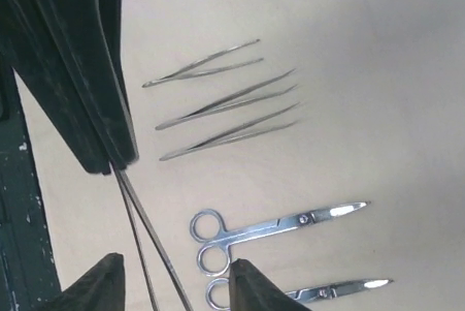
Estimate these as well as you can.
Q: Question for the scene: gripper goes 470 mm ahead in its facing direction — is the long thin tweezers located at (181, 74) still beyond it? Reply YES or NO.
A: NO
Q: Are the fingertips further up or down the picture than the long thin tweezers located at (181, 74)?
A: down
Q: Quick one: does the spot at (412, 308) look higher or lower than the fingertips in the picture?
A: lower
